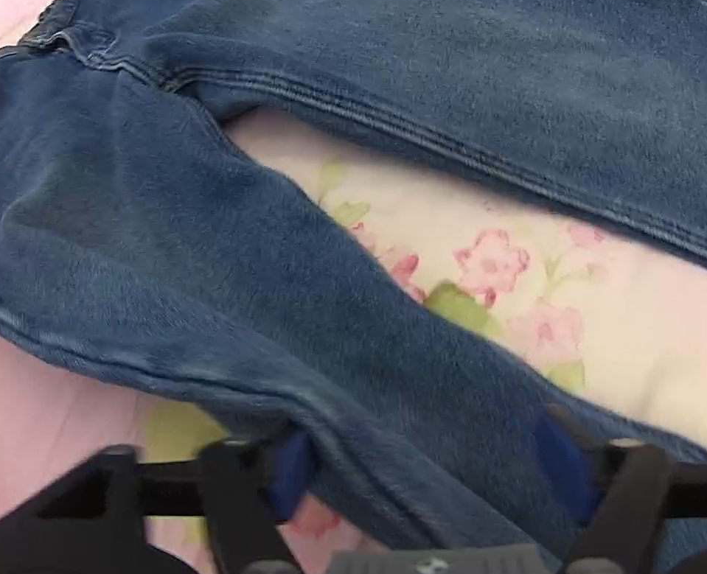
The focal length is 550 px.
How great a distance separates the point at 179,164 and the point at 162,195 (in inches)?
0.78

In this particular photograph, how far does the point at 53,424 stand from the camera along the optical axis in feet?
0.894

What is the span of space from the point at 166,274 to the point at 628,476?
0.241m

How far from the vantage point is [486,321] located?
241 mm

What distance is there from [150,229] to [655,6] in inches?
13.65

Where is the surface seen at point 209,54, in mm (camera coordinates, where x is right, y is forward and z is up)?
(-98, 328, 149)

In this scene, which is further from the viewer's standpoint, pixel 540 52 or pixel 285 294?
pixel 540 52

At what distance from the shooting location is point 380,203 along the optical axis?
280mm

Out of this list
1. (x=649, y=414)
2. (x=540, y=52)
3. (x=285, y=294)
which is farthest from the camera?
(x=540, y=52)

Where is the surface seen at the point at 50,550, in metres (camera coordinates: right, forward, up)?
(-0.043, 0.061, -0.035)

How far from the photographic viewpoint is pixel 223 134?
30.3 cm

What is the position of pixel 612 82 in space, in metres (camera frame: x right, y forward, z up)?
(0.146, 0.276, 0.119)

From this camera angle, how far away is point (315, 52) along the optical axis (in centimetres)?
32.4

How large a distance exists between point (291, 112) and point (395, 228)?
9.8cm

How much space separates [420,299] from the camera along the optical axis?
0.819 ft

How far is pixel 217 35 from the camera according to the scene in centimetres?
33.8

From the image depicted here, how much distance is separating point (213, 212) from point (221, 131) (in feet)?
0.186

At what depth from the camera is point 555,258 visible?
0.813ft

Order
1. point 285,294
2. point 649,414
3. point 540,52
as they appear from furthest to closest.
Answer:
point 540,52 → point 285,294 → point 649,414

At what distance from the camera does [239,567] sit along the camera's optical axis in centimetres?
6.1

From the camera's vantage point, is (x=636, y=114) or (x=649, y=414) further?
(x=636, y=114)

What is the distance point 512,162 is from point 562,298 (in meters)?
0.076

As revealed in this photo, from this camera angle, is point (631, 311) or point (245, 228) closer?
point (631, 311)
